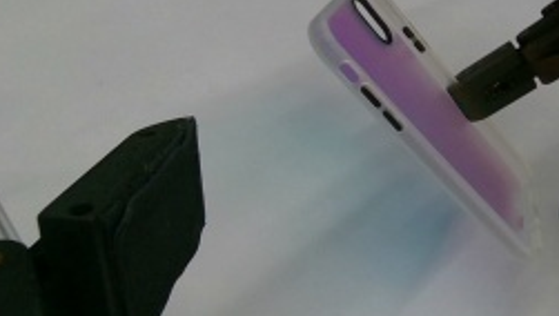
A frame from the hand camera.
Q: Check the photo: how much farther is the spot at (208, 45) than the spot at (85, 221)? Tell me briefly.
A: Estimated 26.7 centimeters.
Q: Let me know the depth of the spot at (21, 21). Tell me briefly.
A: Estimated at 32.1 centimeters.
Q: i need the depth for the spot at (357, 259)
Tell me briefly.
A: 26.4 centimeters.
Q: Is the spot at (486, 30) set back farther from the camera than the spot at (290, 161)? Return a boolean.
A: True
